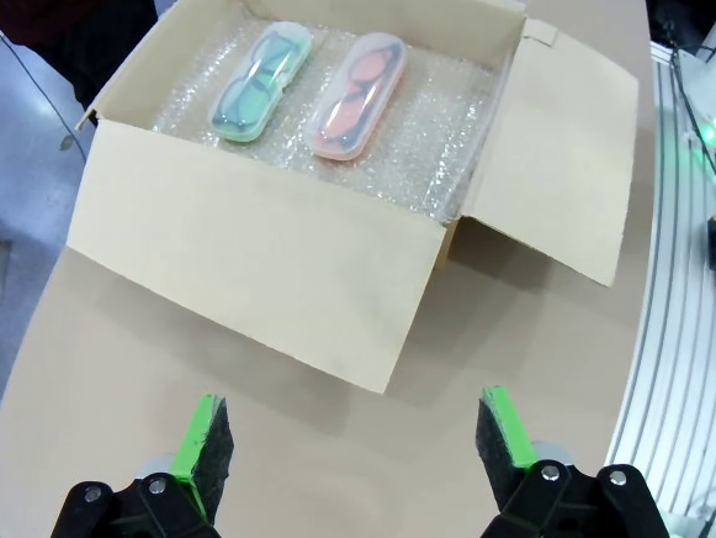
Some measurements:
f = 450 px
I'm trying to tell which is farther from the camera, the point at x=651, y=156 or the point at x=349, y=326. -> The point at x=651, y=156
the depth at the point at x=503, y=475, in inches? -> 4.2 in
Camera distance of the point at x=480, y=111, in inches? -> 16.9 in
